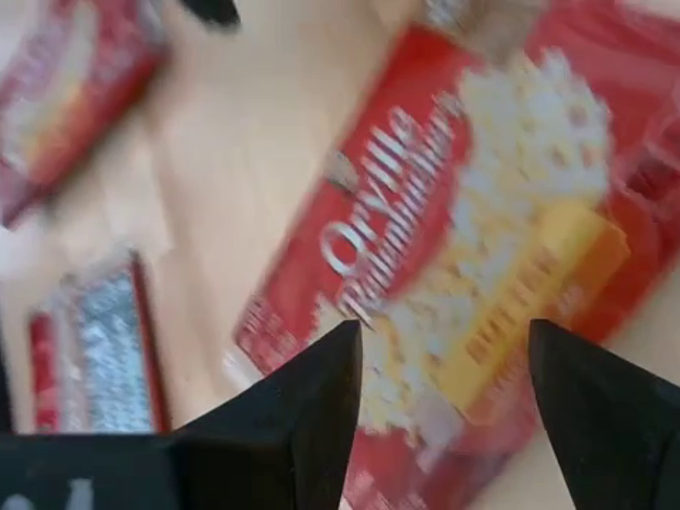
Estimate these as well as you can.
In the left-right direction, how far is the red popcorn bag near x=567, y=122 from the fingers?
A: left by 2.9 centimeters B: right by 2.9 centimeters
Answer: B
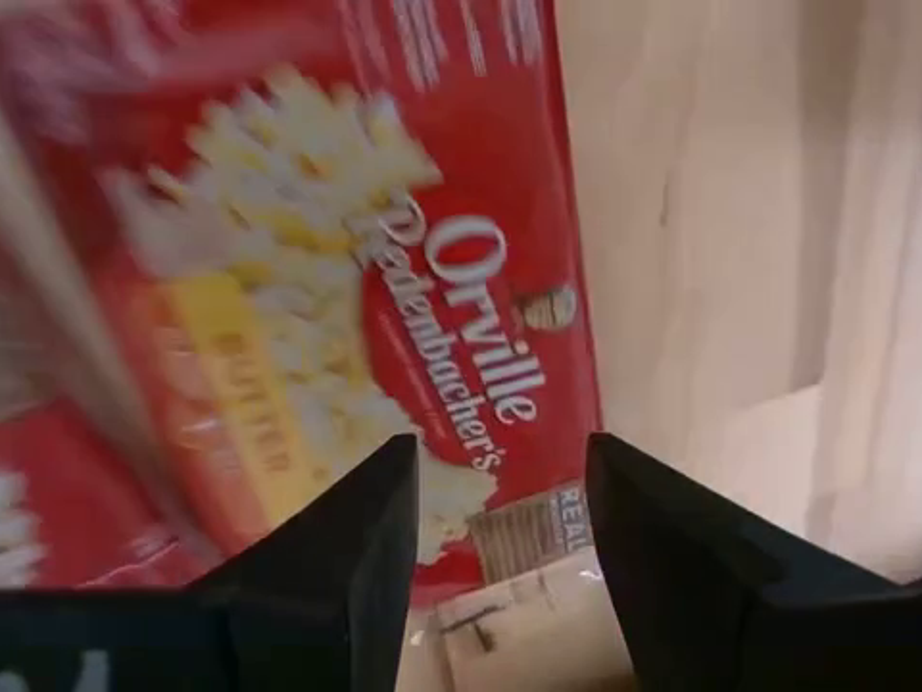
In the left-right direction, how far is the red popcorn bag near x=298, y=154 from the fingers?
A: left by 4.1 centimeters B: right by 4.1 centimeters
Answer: A
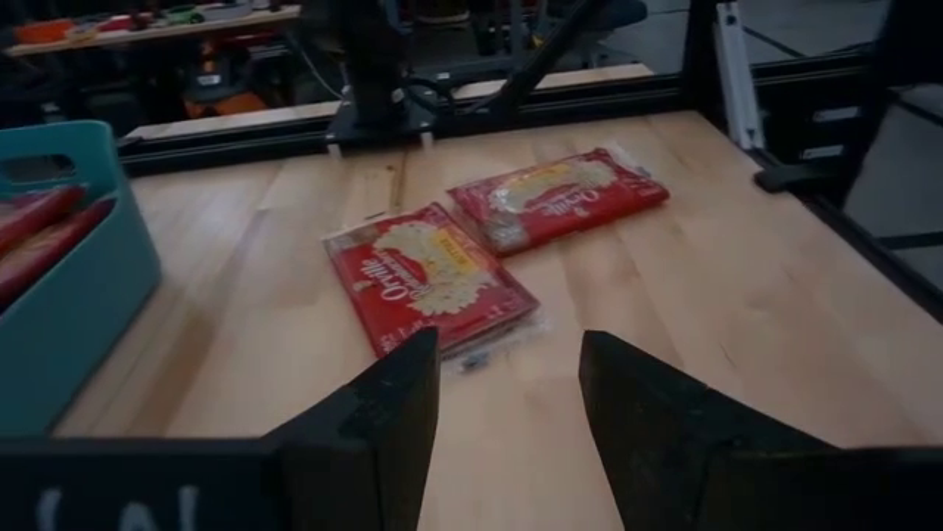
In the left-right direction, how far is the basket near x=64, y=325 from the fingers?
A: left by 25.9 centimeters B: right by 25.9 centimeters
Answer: A
